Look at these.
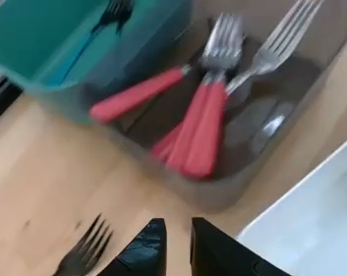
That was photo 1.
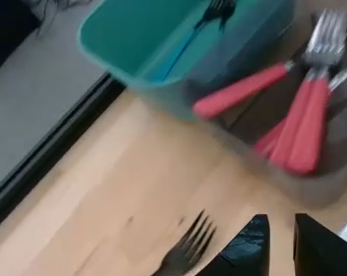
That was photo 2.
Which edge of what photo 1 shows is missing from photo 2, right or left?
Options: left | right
right
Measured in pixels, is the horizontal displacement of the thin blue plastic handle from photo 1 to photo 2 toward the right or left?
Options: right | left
right
